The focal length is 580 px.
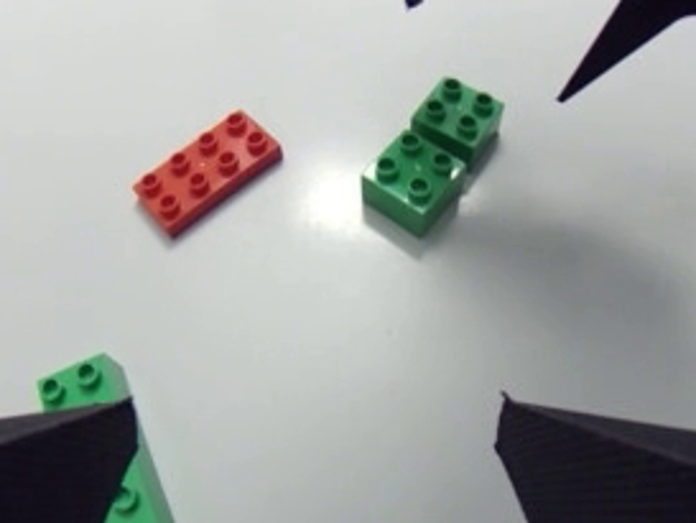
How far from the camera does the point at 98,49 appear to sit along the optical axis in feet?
1.003

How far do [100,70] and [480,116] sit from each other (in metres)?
0.211

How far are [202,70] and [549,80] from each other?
0.182 metres

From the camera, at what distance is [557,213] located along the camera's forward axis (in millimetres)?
241

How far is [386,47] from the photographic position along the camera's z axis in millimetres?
291

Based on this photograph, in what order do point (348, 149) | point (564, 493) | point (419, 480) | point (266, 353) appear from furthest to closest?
point (348, 149) → point (266, 353) → point (419, 480) → point (564, 493)

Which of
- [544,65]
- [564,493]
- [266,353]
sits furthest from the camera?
[544,65]

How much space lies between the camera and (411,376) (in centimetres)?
21.1

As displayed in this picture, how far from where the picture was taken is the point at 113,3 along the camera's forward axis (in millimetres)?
327

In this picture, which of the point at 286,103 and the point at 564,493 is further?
the point at 286,103

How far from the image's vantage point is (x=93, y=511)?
0.291ft

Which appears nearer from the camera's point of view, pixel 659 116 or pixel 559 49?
pixel 659 116

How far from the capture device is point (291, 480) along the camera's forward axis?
195mm

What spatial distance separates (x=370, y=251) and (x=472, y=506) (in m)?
0.108

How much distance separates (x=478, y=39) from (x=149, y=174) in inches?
7.25

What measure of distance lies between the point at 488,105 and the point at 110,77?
7.99 inches

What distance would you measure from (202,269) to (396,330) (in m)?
0.084

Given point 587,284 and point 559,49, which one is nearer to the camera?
point 587,284

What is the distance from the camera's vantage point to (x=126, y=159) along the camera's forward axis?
0.870ft

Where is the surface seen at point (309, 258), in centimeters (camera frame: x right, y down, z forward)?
(-1.6, -0.1, 23.6)

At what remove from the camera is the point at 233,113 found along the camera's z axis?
25.8cm

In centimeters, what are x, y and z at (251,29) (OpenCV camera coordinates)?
(-5.3, -13.0, 30.4)

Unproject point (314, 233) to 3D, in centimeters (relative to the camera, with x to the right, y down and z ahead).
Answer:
(-1.4, -1.2, 24.1)
